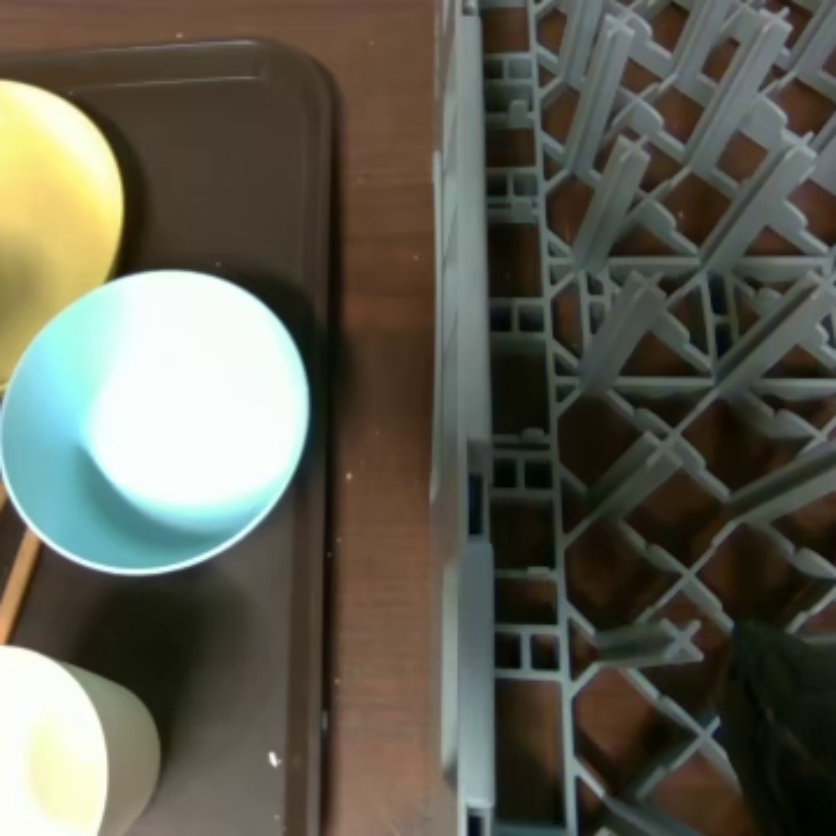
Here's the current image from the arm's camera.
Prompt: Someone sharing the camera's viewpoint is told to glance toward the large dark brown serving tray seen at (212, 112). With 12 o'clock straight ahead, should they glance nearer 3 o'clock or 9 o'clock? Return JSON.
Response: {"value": "9 o'clock"}

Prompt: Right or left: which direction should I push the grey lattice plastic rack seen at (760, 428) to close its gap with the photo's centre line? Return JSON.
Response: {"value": "left"}

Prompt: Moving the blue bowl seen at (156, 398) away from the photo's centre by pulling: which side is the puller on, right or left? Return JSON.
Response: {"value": "left"}

